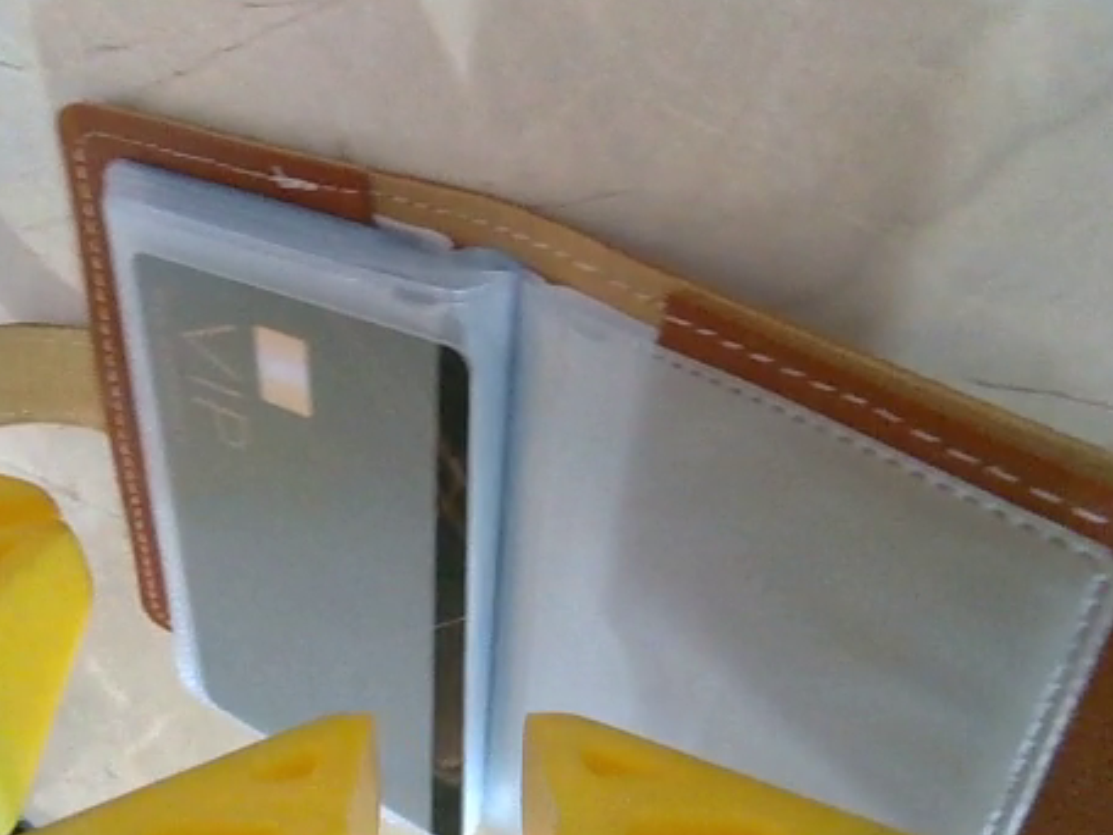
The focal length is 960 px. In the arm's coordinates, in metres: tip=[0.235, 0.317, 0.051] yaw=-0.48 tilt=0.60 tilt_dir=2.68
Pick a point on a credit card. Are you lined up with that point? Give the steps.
Credit card: pixel (303, 545)
Going straight down, the gripper lands at: (596, 589)
Offset right in the picture ≈ -0.042 m
Offset up in the picture ≈ -0.006 m (measured in the arm's xy plane; from this camera angle, the point appears above the landing spot)
Picture right, in the arm's axes = (cos(yaw), sin(yaw)) = (cos(-0.48), sin(-0.48)) = (0.887, -0.462)
Picture up, in the arm's axes = (-sin(yaw), cos(yaw)) = (0.462, 0.887)
Move = offset right * picture right + offset up * picture up = -0.042 * (0.887, -0.462) + (-0.006) * (0.462, 0.887) = (-0.040, 0.014) m
New position = tip + move = (0.235, 0.317) + (-0.040, 0.014) = (0.195, 0.331) m
Length of the move = sqrt((-0.040)^2 + 0.014^2) = 0.042 m
Lined up (within 0.02 m)? 0.042 >= 0.02, so no
